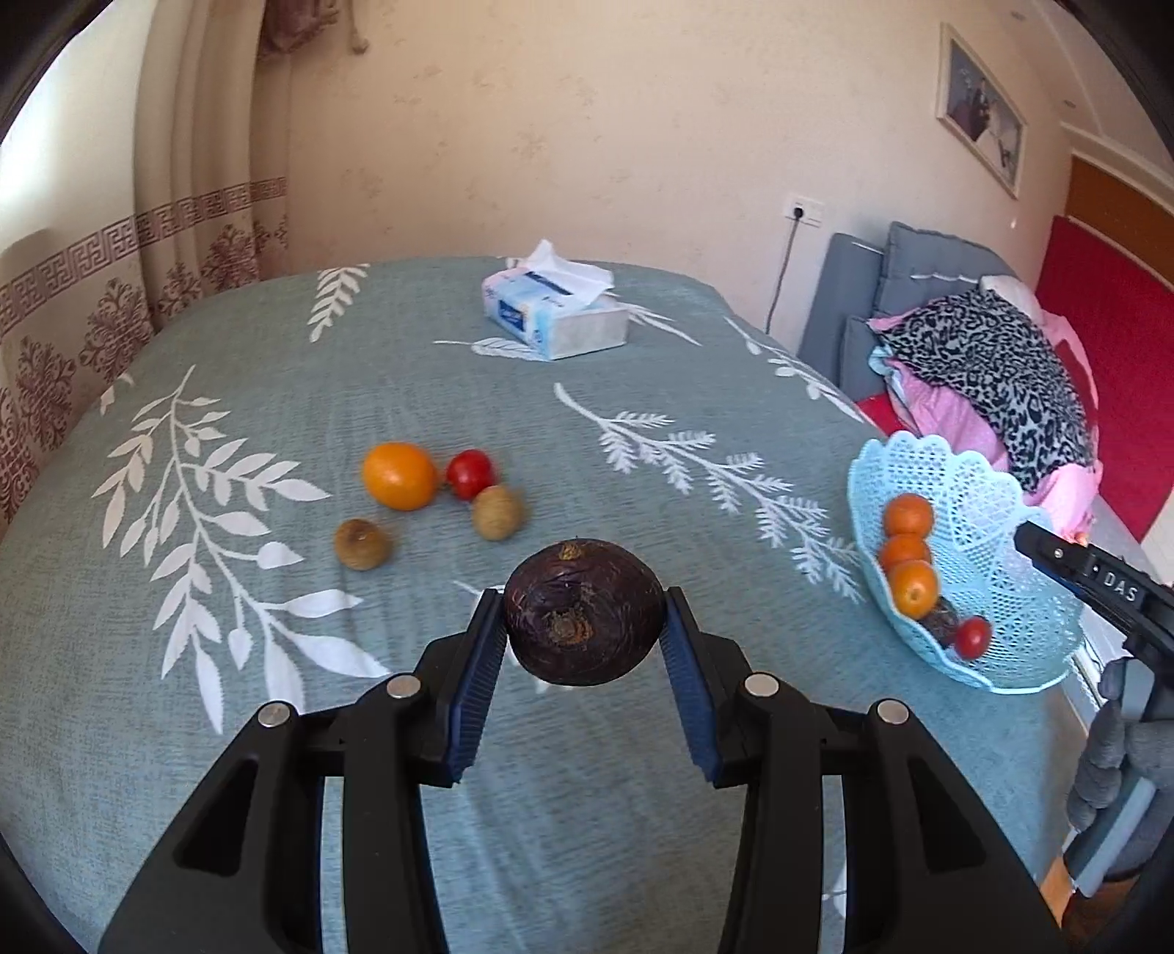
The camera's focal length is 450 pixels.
1. Suppose one were moved onto the camera's line of sight to the other, both keeping their distances. Which of the dark purple round fruit at (582, 613) or the red tomato at (471, 473) would do the blocking?
the dark purple round fruit
2. Moving sideways, through which edge could the teal leaf-print cloth at (256, 660) leave the frame only after the longer trip: left or right?
right
